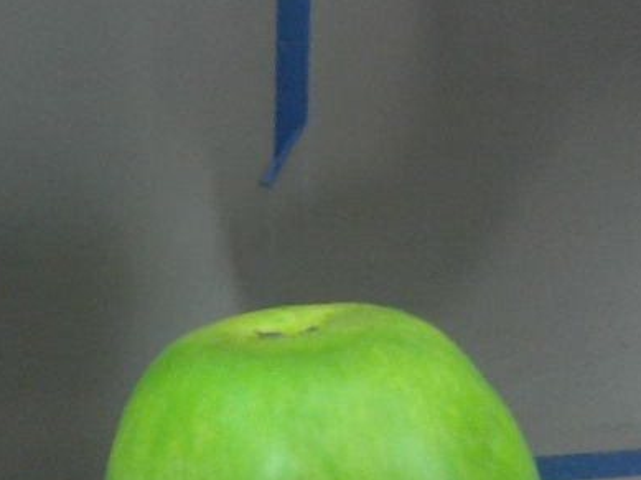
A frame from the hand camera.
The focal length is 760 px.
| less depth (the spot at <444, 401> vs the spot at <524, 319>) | The spot at <444, 401> |
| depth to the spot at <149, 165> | 21.6 cm |
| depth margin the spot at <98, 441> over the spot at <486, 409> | 4.9 cm |
